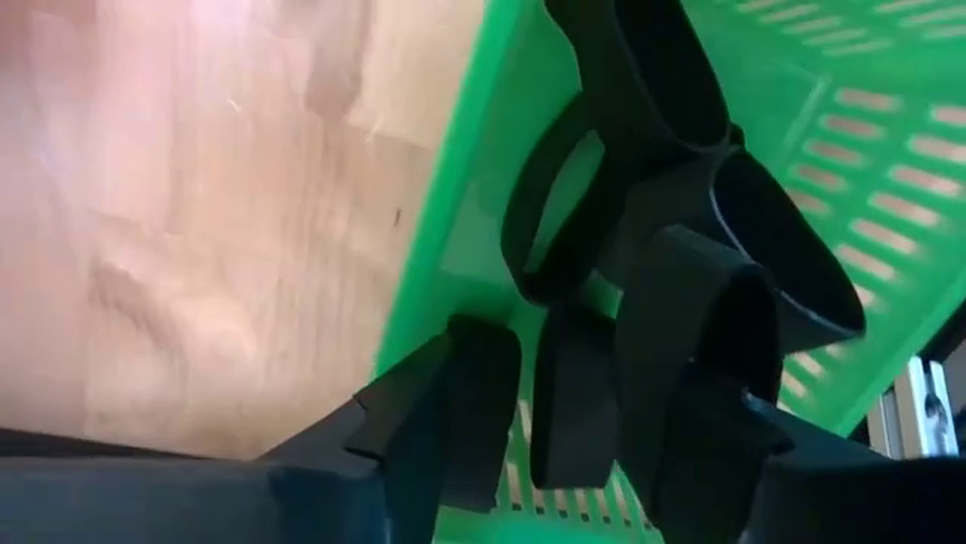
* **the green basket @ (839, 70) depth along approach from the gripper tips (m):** 0.035
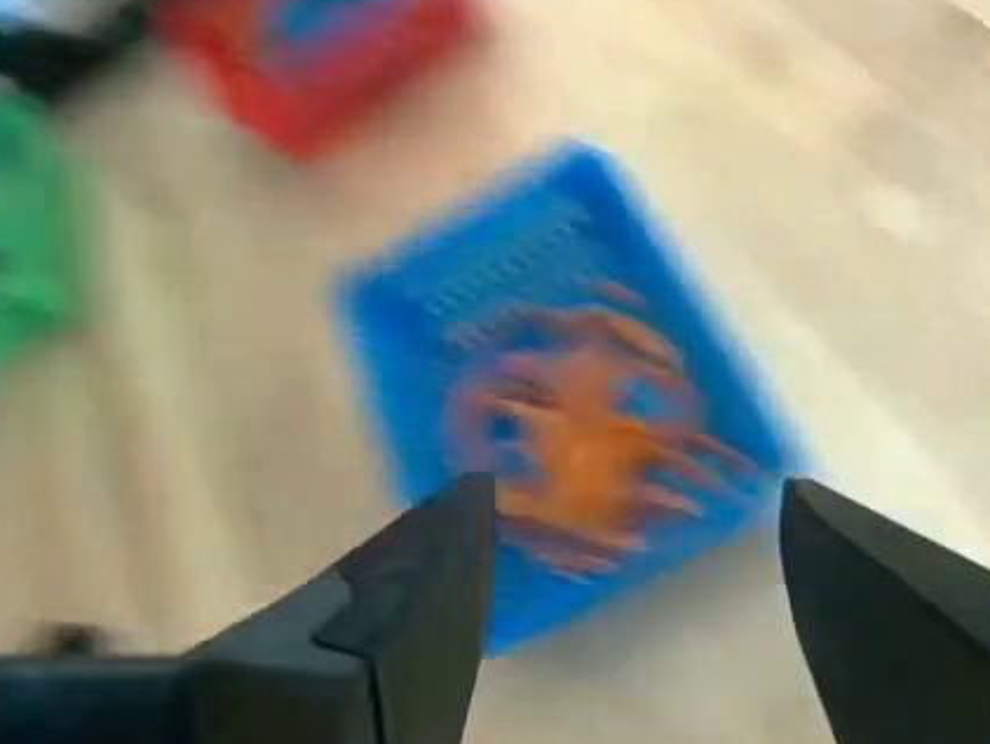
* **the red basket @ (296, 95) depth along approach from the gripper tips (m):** 0.309
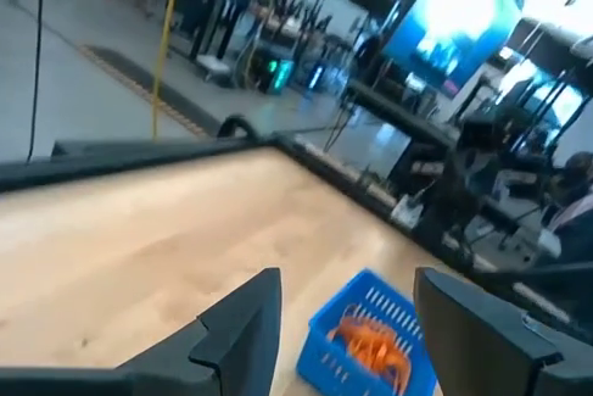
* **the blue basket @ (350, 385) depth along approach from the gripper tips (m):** 0.154
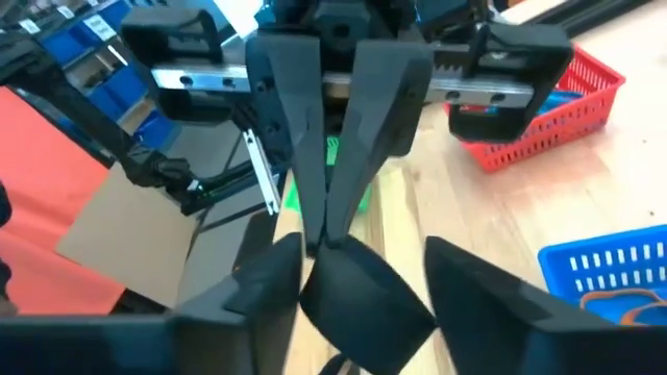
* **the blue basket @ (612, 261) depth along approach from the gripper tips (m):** 0.108
